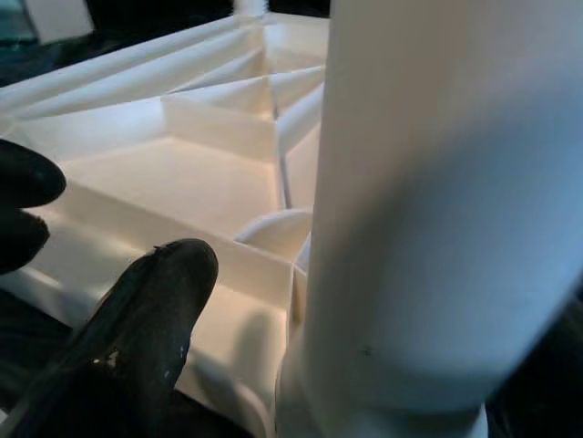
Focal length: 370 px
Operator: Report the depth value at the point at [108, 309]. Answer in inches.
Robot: Around 2.5 in.
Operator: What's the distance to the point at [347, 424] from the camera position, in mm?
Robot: 70 mm.
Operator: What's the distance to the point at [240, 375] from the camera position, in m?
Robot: Around 0.119 m.
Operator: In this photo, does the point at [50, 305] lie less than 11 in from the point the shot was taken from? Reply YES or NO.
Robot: YES
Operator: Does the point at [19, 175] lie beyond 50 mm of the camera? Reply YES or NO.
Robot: YES
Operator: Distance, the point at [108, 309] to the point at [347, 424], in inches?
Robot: Somewhere around 2.0 in.
